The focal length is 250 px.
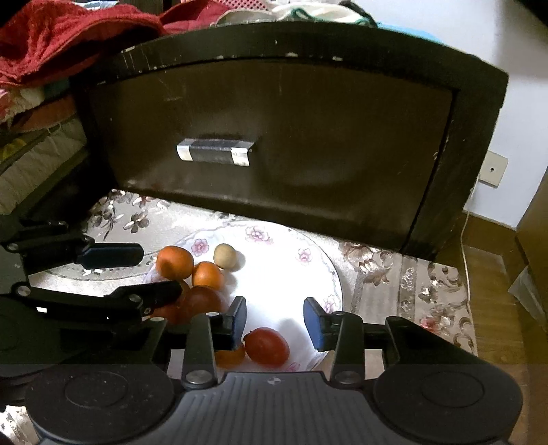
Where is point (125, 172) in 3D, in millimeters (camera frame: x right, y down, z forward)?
(-235, -109, 337)

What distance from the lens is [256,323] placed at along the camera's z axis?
0.210 meters

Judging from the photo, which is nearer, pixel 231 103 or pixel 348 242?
pixel 231 103

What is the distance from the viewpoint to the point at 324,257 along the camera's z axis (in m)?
0.223

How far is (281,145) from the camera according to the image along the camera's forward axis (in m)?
0.235

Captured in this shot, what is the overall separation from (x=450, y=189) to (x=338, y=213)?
12.3 cm

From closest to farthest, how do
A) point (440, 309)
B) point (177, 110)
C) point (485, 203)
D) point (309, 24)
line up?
point (309, 24)
point (440, 309)
point (177, 110)
point (485, 203)

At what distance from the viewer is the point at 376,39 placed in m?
0.134

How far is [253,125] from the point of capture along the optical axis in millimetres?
228

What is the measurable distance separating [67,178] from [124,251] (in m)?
0.310

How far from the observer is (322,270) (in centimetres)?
21.9

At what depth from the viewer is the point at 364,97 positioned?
175 mm

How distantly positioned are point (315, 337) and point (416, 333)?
0.139ft

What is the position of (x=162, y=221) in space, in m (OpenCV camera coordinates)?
(-0.150, -0.026, 0.311)

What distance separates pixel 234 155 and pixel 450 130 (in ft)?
0.669

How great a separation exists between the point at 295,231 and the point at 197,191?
151mm

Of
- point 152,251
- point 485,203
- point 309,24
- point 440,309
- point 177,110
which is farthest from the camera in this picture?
point 485,203

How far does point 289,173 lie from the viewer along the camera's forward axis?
0.836ft

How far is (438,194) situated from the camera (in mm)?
207

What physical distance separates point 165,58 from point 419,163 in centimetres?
26.9

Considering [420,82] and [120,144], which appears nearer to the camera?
[420,82]

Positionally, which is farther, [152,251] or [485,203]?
[485,203]

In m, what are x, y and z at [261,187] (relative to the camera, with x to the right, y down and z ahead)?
(-0.017, -0.061, 0.279)
